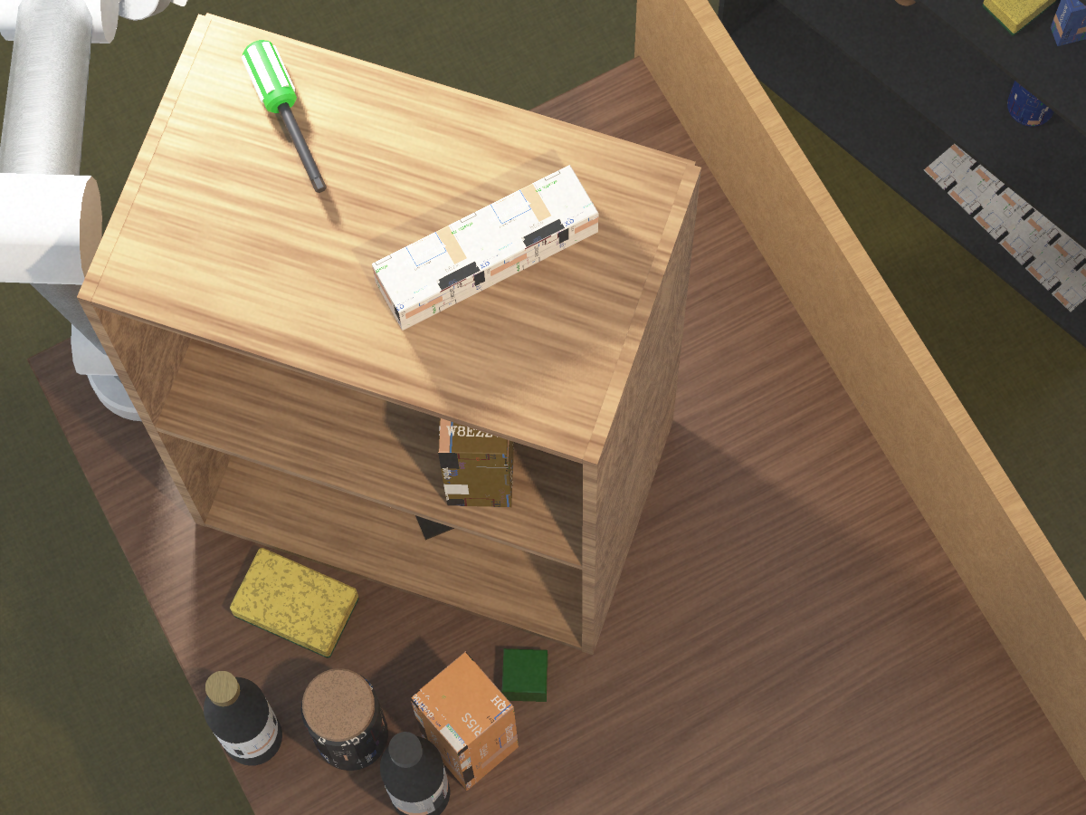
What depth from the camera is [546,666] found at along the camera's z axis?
2.475 m

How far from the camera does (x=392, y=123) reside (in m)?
2.011

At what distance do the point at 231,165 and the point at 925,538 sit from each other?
3.006 ft

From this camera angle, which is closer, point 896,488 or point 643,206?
point 643,206

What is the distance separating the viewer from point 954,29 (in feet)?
10.150

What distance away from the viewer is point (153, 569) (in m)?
2.559

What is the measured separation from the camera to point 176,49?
368.1 centimetres

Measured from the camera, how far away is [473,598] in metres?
2.532

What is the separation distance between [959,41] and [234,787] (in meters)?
1.409

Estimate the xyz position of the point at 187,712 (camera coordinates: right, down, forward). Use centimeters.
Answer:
(-48.2, 41.3, 335.7)

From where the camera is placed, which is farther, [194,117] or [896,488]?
[896,488]

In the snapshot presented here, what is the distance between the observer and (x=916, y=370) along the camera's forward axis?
92.31 inches

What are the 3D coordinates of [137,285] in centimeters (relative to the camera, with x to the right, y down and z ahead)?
(-32.3, -9.7, 196.8)

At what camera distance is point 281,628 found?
250.4cm

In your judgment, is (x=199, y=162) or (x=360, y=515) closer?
(x=199, y=162)

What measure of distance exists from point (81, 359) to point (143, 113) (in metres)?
1.226

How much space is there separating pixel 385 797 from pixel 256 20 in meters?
1.578
